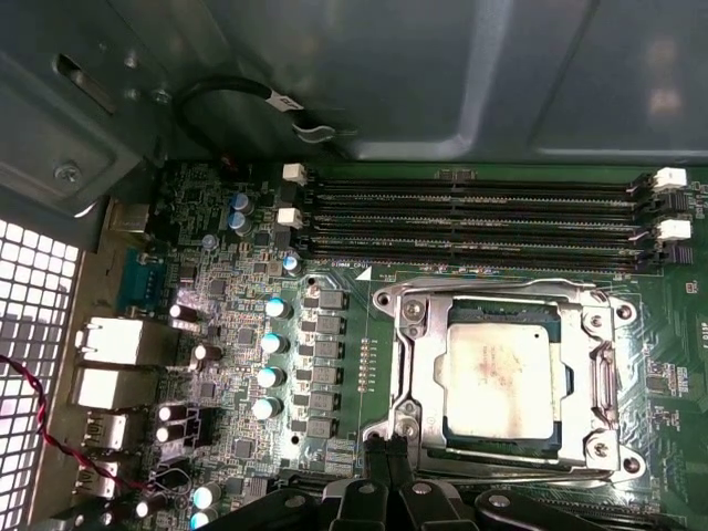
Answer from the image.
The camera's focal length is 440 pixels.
(1) Give me the depth of the cpu cover @ column 428, row 366.
[A] 368 mm [B] 170 mm
Solution: B
(2) Give me the depth of the spot at column 488, row 364.
[A] 100 mm [B] 166 mm [C] 273 mm [D] 61 mm
Solution: B
(3) Give me the depth of the spot at column 256, row 43.
[A] 323 mm [B] 138 mm [C] 211 mm
Solution: B
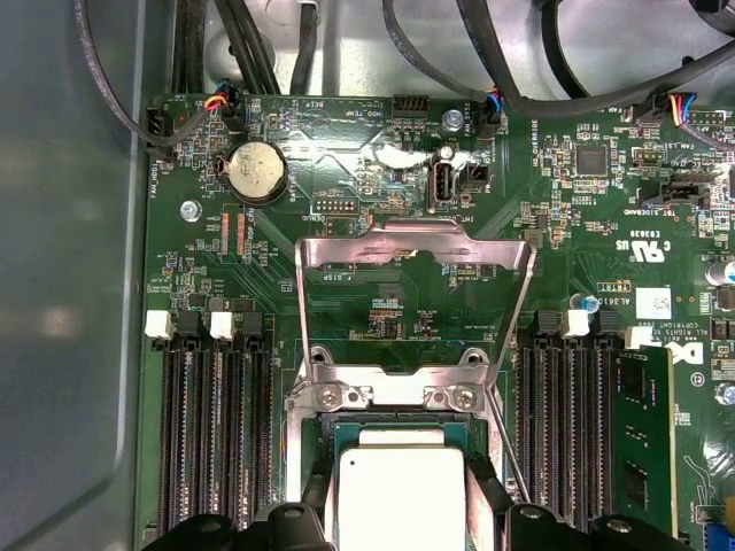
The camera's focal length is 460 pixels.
(4) Give me the depth of the round silver coin battery @ column 254, row 172.
[A] 279 mm [B] 91 mm [C] 159 mm
Solution: C
(5) Give me the depth of the thin square silver cpu cover @ column 414, row 243.
[A] 162 mm [B] 77 mm [C] 706 mm [D] 338 mm
Solution: A
(6) Give me the depth of the spot at column 651, row 404.
[A] 84 mm [B] 138 mm
Solution: B
